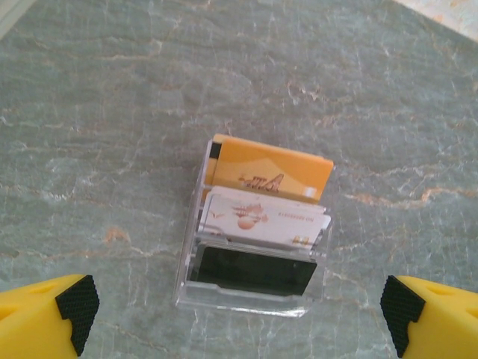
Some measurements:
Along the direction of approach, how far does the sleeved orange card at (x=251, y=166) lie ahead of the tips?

13.0 cm.

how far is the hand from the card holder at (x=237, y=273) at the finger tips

12.1 cm.

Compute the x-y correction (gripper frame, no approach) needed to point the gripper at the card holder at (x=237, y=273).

Left by 0.1 cm, down by 7.9 cm.

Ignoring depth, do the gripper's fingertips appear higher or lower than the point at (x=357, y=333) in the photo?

Higher.

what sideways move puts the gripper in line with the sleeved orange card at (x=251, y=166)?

Right by 0.9 cm.

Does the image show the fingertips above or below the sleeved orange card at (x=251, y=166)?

Below.

